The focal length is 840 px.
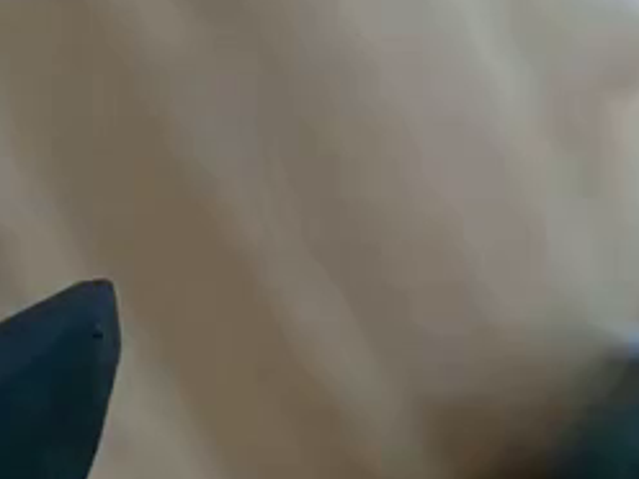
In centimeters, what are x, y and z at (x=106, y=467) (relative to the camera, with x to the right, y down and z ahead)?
(-5.0, 5.4, 20.8)

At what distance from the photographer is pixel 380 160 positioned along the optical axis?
0.235m

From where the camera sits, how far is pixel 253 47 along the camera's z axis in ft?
0.696

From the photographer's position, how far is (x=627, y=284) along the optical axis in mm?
291

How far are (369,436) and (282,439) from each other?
28 millimetres

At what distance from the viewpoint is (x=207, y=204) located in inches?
8.32

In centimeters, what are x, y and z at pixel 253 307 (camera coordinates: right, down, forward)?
(-1.7, 1.7, 22.2)

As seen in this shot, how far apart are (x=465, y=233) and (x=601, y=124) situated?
66 mm

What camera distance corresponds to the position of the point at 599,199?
0.919ft

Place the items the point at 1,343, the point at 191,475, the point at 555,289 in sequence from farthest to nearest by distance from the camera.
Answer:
the point at 555,289 > the point at 191,475 > the point at 1,343

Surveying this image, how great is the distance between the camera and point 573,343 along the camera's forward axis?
282 millimetres

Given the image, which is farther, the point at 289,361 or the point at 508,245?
the point at 508,245

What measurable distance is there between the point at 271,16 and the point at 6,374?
0.496ft

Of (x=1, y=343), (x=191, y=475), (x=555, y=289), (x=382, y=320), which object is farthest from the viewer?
(x=555, y=289)

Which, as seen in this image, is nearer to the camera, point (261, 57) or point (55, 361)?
point (55, 361)

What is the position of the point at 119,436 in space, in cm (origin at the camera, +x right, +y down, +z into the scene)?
(-4.8, 4.7, 20.8)

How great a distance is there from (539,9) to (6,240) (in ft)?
0.559

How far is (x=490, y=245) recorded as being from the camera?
0.852 feet

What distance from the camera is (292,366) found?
23.0 cm

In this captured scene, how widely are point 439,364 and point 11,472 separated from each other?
185 mm

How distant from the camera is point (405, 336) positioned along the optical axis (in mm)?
247

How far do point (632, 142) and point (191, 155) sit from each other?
160 mm

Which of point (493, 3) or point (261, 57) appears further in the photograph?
point (493, 3)
